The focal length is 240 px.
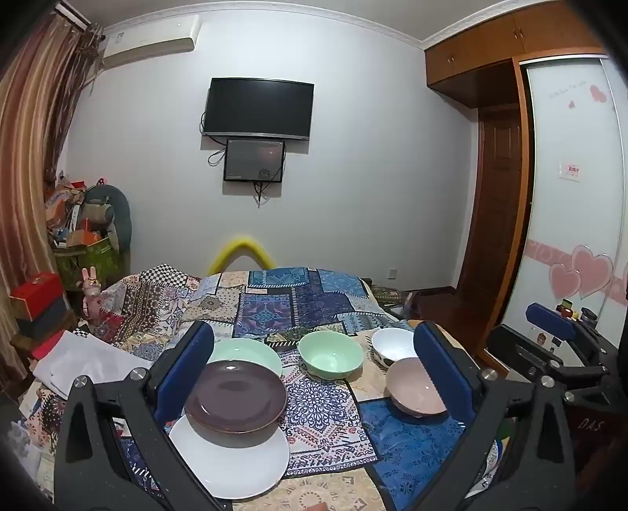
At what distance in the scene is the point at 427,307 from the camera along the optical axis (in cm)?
209.2

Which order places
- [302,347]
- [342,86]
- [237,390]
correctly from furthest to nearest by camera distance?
[342,86]
[302,347]
[237,390]

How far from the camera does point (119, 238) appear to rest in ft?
4.16

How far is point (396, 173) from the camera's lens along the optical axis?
1.83 m

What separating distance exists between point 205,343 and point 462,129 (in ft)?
8.80

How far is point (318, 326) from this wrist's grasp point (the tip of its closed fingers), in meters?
0.67

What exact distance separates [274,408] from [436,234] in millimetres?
2201

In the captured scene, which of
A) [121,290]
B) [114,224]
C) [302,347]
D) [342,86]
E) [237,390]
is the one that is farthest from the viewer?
[342,86]

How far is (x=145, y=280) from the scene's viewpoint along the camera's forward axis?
2.947 feet

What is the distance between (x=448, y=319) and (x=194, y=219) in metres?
2.25

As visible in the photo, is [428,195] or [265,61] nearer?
[265,61]

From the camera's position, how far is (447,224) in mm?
2121

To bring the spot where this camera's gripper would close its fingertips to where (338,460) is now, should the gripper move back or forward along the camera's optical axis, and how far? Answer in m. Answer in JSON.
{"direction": "forward", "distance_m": 0.146}

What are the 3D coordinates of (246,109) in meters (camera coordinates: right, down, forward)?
(-0.458, -0.968, 1.366)

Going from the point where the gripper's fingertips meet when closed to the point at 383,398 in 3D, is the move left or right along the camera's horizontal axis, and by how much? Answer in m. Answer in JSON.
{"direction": "right", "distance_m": 0.139}

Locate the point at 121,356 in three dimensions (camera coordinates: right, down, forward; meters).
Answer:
(-0.597, 0.318, 0.517)

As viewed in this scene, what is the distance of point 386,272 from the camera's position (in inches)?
82.11

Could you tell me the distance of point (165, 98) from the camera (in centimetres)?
123.3

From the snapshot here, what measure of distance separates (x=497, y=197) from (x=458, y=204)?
1.448 ft

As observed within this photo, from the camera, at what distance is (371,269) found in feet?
6.67

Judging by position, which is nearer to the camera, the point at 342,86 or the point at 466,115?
the point at 342,86

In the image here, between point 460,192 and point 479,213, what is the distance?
0.29 m

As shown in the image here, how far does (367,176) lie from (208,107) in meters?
1.28

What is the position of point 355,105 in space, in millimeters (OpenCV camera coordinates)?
(318, -1138, 1591)

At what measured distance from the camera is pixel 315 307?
0.86m

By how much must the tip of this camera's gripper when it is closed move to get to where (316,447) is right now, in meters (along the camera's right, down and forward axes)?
(0.004, 0.283, 0.173)

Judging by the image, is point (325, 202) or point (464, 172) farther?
point (464, 172)
